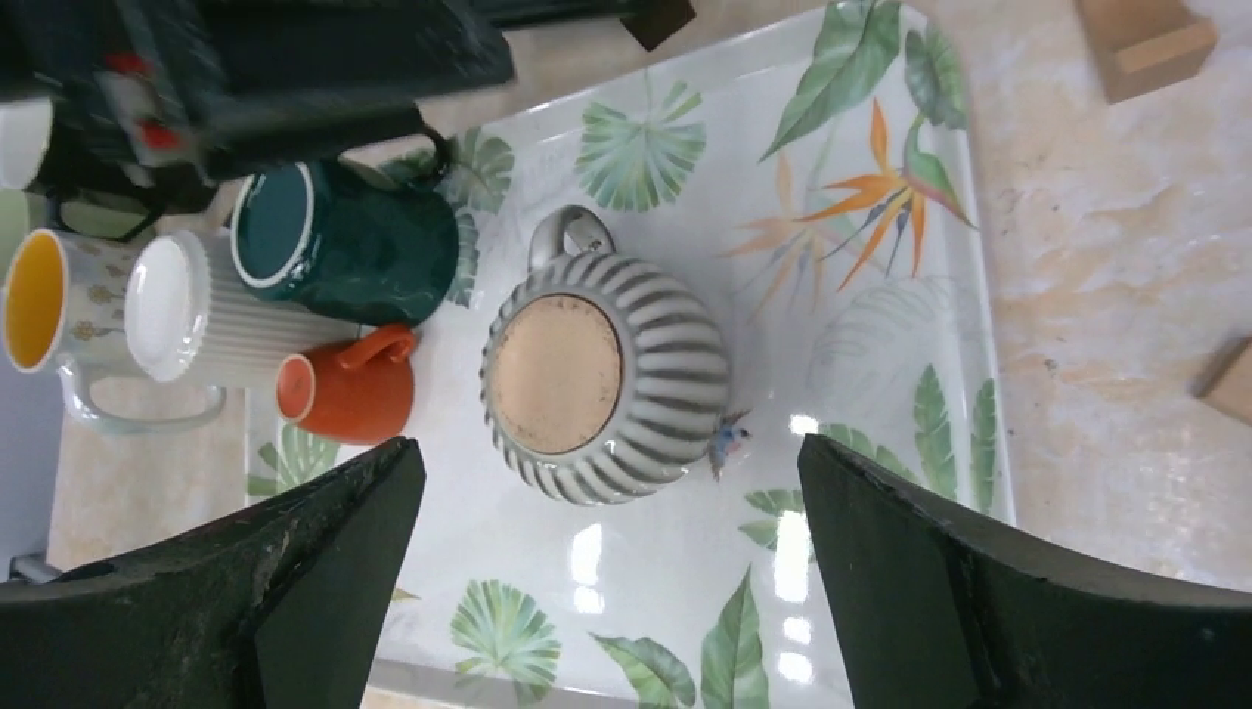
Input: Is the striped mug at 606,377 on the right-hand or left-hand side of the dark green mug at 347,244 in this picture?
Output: Right
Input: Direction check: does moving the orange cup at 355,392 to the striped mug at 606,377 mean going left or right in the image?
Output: Right
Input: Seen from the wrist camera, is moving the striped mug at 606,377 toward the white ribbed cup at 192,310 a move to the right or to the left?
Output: Left
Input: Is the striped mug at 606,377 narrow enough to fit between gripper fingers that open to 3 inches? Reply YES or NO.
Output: NO
